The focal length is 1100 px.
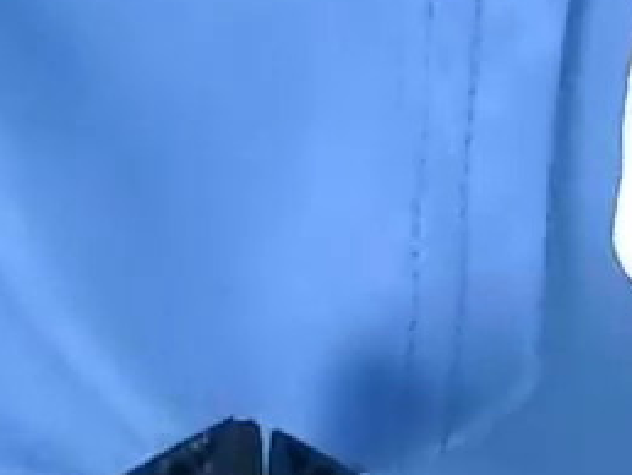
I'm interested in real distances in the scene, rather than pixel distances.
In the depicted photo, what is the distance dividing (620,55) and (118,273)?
7.4cm

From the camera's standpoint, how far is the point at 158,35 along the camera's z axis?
0.143m

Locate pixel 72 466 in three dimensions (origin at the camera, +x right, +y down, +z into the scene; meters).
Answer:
(-0.038, 0.036, 0.171)

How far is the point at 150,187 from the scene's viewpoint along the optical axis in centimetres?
15.1

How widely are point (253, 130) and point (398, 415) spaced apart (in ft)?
0.155

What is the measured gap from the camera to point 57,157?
15.0 centimetres

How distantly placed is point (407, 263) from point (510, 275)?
1.4 cm

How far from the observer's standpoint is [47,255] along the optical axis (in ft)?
0.510

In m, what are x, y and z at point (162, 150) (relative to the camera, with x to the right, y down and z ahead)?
(-0.021, -0.012, 0.149)

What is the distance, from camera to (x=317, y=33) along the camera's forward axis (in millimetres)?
142

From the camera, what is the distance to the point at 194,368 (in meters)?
0.162

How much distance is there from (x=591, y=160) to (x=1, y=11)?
0.079 meters

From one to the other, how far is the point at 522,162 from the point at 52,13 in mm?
64

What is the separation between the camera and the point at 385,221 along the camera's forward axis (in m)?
0.150

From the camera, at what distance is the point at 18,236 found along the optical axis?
154 mm

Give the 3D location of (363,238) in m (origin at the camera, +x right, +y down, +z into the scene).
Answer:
(0.007, 0.000, 0.152)

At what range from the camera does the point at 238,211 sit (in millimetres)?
152
